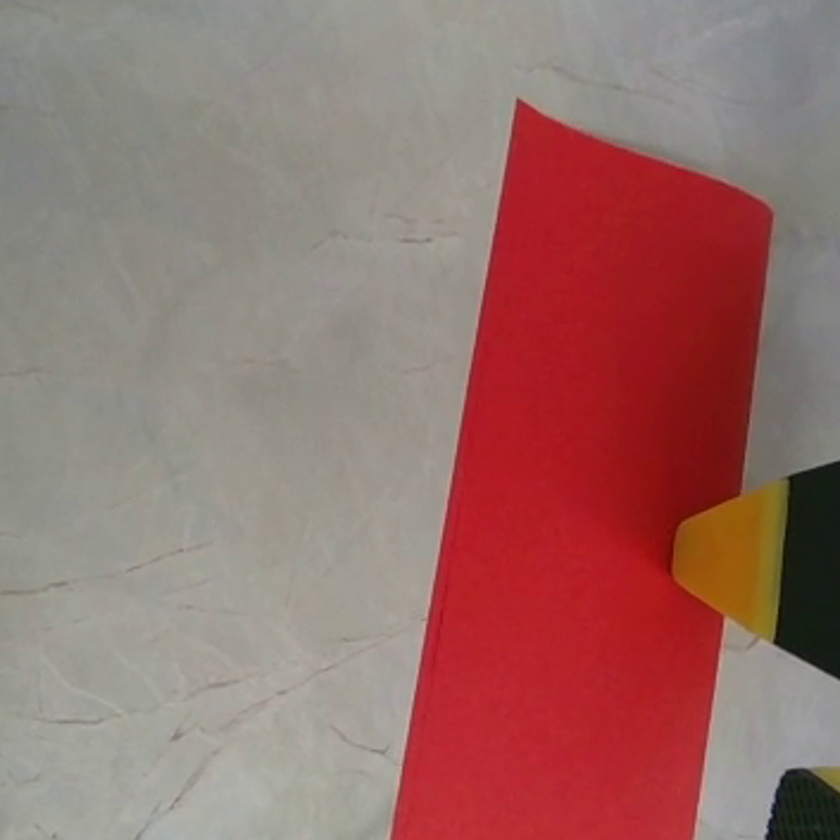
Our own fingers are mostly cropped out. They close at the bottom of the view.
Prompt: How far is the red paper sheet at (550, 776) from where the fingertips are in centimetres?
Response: ~14.5 cm.

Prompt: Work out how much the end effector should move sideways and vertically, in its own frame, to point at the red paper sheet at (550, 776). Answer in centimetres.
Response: 4.8 cm right, 9.4 cm down.

